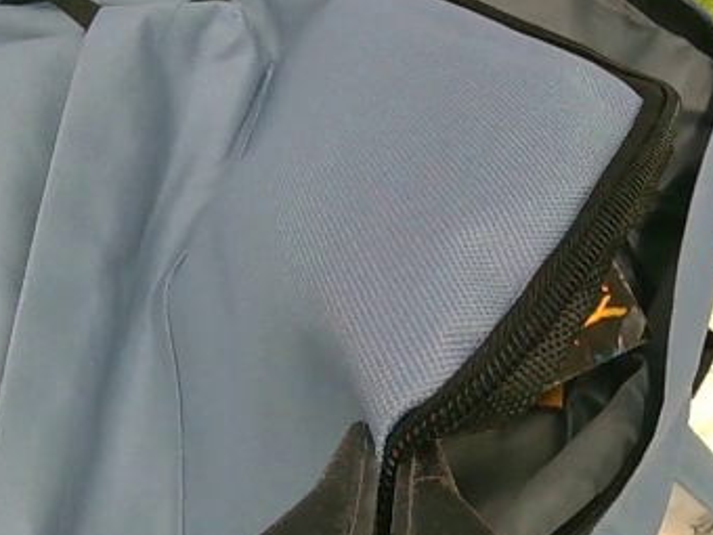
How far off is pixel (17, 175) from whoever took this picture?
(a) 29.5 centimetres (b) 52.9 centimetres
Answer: a
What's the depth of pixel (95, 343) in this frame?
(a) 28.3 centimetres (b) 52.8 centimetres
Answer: a
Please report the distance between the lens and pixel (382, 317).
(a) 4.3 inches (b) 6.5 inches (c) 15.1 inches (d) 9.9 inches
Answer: b
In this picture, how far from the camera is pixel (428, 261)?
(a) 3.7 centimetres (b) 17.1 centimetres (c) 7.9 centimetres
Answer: b
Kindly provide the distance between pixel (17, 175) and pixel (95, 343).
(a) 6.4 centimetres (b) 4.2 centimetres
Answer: a
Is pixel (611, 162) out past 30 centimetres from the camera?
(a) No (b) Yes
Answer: a
